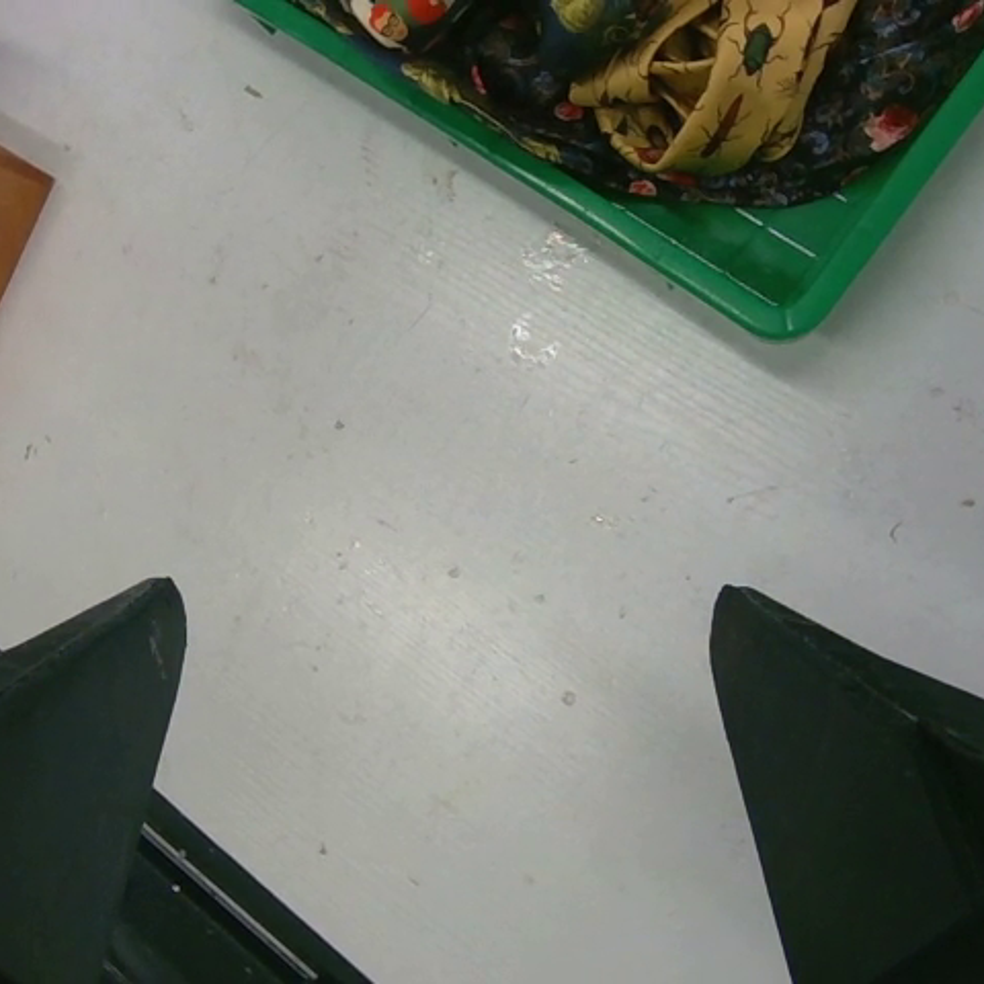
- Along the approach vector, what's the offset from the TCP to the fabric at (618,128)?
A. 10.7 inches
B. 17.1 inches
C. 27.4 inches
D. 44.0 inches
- A
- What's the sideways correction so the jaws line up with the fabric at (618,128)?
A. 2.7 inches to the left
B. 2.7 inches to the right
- B
